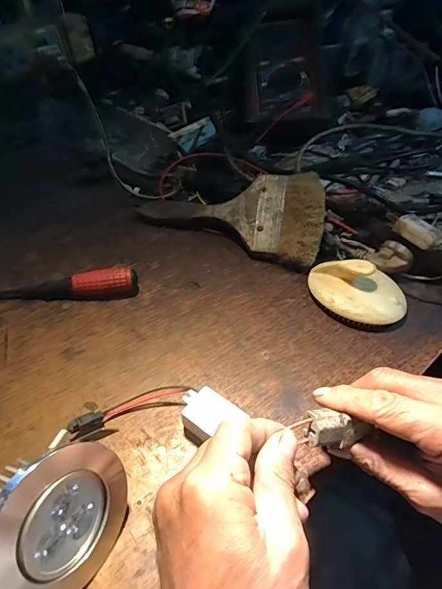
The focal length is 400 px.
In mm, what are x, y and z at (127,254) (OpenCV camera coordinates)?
(-98, -42, 422)

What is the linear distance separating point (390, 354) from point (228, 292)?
0.519 ft

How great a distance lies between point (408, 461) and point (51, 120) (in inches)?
21.99

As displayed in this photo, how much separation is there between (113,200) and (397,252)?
1.067ft

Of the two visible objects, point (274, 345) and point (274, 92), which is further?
point (274, 92)

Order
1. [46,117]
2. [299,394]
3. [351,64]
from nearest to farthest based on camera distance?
[299,394] → [46,117] → [351,64]

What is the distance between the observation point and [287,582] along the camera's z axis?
187 millimetres

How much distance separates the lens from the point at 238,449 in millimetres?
216

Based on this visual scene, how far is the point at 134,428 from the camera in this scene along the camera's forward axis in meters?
0.297

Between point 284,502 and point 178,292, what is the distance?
22.7 centimetres

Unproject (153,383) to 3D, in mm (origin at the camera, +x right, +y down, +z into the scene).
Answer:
(-54, 72, 324)

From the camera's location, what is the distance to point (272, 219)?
1.398 ft

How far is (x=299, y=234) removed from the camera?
0.409m

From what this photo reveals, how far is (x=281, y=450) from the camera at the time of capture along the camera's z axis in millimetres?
233

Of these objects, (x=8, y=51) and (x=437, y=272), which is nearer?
(x=437, y=272)

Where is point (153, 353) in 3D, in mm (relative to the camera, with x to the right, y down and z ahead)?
(-57, 50, 344)

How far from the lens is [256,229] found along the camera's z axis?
0.429 metres

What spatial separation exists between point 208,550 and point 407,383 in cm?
15.6

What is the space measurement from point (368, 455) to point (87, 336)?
23.9 cm

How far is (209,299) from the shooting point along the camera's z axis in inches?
15.30

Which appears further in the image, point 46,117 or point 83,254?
point 46,117

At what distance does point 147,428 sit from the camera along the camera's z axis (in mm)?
298

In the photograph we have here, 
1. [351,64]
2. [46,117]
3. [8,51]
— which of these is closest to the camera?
[8,51]
